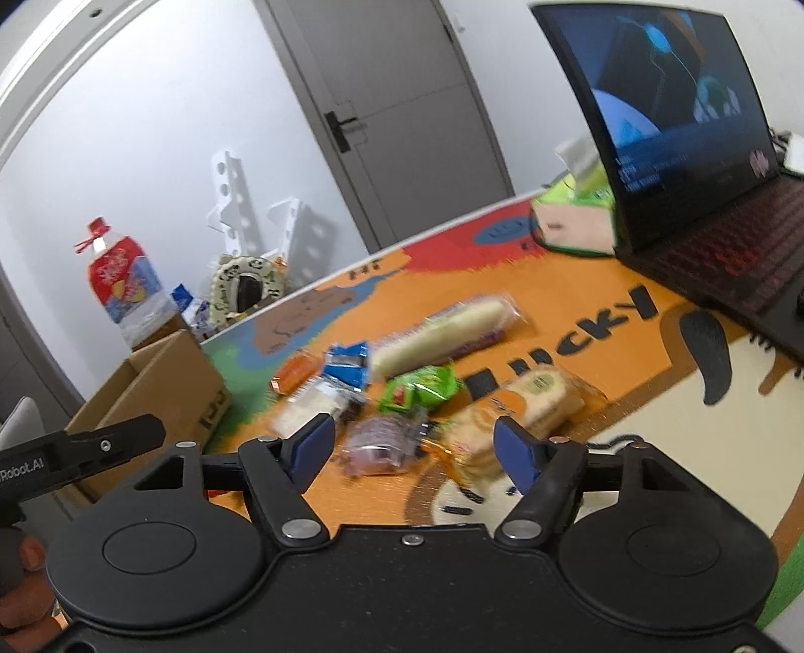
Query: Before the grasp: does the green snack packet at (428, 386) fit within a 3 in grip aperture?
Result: yes
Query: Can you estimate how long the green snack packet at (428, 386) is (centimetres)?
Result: Probably 6 cm.
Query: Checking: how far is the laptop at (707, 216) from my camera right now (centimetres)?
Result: It's 28 cm away.
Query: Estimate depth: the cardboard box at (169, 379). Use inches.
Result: Roughly 12 in from the viewpoint.
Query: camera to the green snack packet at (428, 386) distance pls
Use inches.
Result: Close to 10 in.
